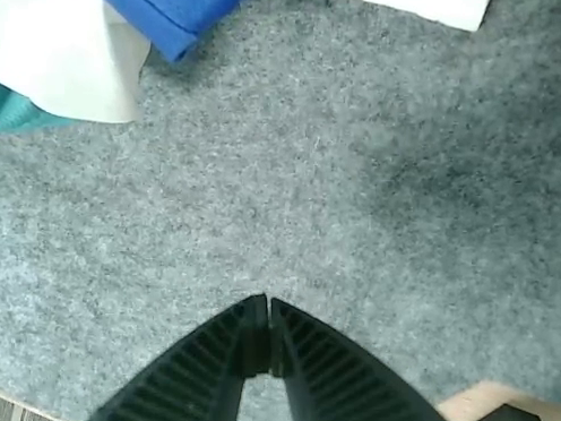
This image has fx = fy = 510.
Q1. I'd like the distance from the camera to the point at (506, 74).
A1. roughly 162 mm

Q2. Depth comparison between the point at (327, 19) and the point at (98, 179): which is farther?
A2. the point at (98, 179)

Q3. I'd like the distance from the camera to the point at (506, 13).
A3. roughly 159 mm

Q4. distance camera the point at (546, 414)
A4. roughly 182 mm

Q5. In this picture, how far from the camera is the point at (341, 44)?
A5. roughly 171 mm

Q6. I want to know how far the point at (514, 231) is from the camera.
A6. roughly 170 mm

